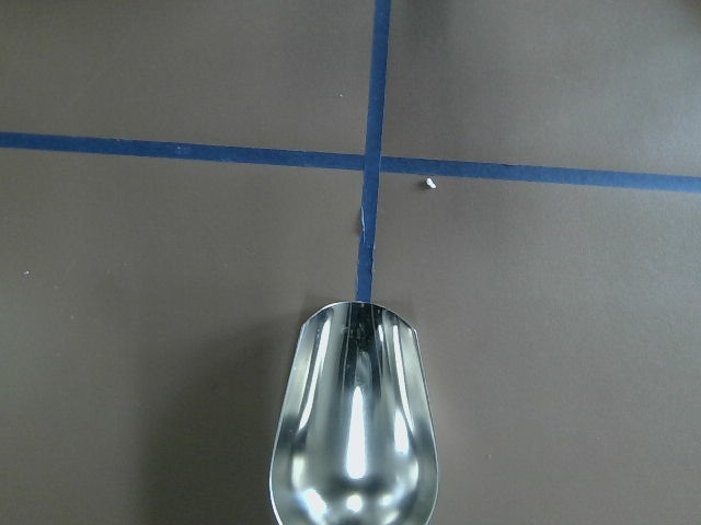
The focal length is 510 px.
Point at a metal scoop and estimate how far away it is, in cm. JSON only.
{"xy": [354, 453], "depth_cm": 30.0}
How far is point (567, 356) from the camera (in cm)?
32.8
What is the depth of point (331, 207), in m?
0.32
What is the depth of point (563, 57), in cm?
32.4
